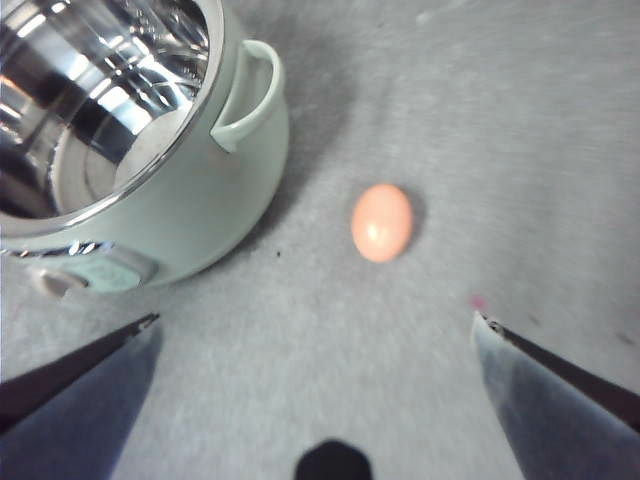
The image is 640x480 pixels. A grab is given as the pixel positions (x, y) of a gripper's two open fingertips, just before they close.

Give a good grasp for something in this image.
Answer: [[343, 225], [426, 232]]

